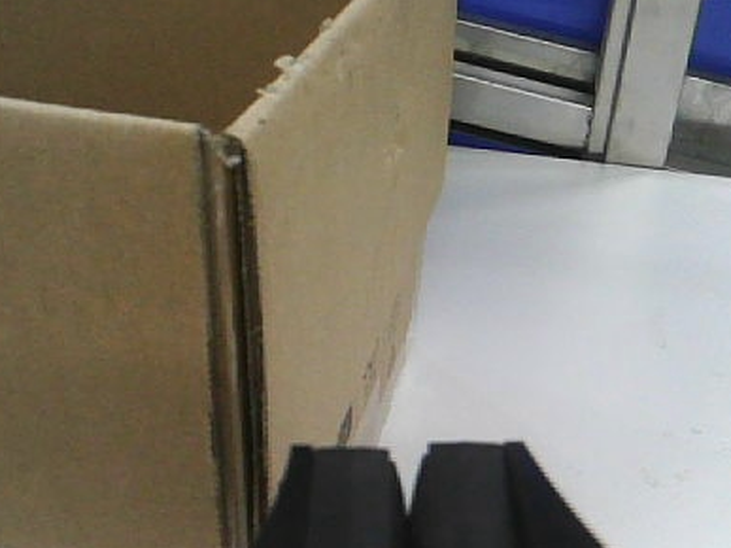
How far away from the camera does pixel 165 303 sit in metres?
0.215

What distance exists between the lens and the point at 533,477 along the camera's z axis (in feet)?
0.337

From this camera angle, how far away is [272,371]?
0.233 meters

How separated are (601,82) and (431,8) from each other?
0.382 m

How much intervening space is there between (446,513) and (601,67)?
68.3 cm

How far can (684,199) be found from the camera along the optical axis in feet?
2.323

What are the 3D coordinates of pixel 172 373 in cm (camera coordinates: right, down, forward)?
(-4.5, 2.3, 22.6)

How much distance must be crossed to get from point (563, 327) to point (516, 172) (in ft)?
0.651

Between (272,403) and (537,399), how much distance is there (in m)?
0.306

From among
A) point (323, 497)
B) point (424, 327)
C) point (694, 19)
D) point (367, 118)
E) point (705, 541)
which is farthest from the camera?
point (694, 19)

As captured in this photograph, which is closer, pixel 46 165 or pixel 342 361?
pixel 46 165

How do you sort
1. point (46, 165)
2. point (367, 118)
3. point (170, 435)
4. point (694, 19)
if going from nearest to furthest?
point (46, 165)
point (170, 435)
point (367, 118)
point (694, 19)

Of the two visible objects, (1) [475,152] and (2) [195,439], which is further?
(1) [475,152]

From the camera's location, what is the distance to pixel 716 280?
61.9 cm

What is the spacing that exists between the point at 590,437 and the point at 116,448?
31.1 centimetres

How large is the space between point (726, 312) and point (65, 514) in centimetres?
44.8

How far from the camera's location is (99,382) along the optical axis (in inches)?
9.17

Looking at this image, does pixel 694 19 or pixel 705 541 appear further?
pixel 694 19

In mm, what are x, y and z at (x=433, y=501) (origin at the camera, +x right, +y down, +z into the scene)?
(7, 24, 99)

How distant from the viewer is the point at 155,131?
0.627ft

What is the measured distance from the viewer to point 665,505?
1.504 ft

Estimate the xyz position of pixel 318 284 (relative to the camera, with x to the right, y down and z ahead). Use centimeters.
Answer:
(-1.3, 0.3, 26.7)

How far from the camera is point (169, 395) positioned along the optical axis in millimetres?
231
